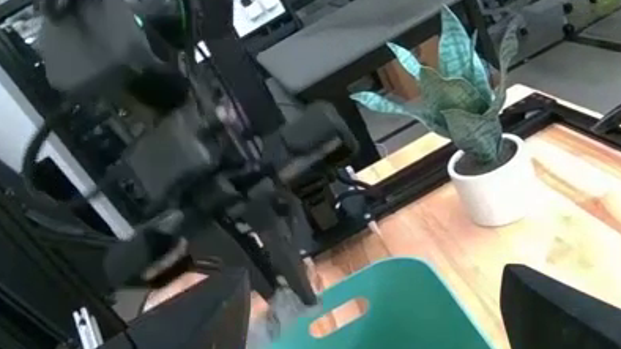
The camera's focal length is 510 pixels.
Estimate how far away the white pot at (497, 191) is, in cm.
58.9
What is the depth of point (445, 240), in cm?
64.4
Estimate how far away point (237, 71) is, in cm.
35.6
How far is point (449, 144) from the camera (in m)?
0.819
